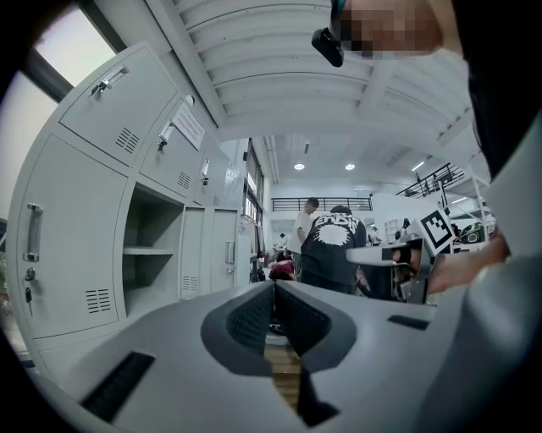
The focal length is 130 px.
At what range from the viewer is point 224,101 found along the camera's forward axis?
49.99 inches

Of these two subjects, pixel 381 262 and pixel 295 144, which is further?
pixel 295 144

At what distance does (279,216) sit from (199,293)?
5871 millimetres

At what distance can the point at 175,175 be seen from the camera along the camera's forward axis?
44.7 cm

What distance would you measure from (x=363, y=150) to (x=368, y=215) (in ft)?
10.08

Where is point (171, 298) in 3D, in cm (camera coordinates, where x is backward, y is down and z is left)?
(-44.6, 38.1, 46.8)

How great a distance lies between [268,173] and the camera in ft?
20.35

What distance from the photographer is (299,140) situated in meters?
4.51

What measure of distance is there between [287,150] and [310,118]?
4.00m

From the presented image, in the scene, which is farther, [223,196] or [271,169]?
[271,169]

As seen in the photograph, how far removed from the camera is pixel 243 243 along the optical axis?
109.2 centimetres

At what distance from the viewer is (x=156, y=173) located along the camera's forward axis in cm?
35.1

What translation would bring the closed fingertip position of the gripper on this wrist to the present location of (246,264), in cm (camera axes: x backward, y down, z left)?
(-108.1, 41.0, 25.1)

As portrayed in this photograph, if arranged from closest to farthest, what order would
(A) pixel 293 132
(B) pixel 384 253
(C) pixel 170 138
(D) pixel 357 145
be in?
(B) pixel 384 253 → (C) pixel 170 138 → (A) pixel 293 132 → (D) pixel 357 145

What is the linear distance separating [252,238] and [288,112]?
2136 millimetres

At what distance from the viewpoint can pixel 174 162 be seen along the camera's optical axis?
431mm

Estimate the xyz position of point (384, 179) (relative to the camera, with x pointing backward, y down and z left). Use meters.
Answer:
(-5.411, -1.994, -5.998)

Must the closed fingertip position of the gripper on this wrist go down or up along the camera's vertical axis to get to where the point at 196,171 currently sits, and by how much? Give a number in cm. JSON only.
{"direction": "up", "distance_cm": 28.6}

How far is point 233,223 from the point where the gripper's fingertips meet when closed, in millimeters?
476

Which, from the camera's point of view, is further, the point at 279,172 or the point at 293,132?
the point at 279,172

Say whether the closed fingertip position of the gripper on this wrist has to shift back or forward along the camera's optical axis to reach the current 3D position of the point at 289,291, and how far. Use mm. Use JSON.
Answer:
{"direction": "back", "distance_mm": 24}

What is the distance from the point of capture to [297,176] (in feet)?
21.43

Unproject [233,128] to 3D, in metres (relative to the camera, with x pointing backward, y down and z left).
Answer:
(-1.465, -1.185, 0.512)

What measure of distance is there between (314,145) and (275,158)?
1.77 m

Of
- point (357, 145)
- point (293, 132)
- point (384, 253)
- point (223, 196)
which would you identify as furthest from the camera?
point (357, 145)

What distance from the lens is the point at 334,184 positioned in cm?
629.0

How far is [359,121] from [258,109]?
53.31 inches
